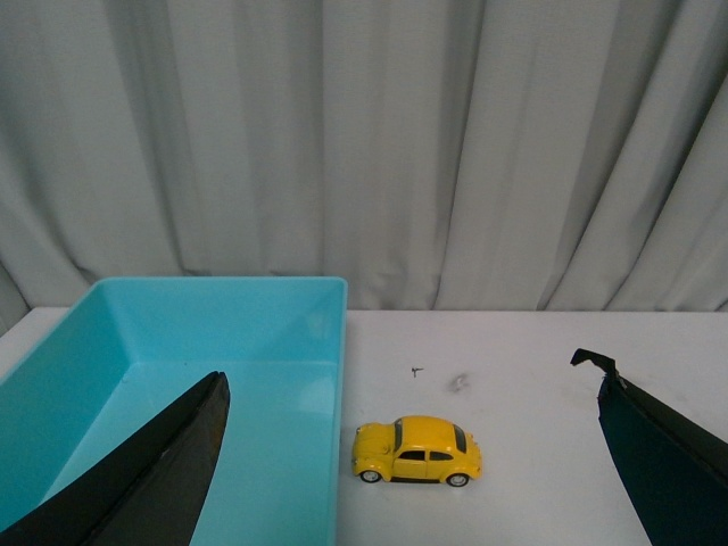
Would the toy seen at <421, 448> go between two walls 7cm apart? Yes
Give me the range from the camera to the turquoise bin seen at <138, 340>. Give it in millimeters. 473mm
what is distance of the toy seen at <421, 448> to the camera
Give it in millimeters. 351mm
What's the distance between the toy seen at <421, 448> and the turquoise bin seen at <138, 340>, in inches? 12in
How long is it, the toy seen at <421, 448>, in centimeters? 10cm
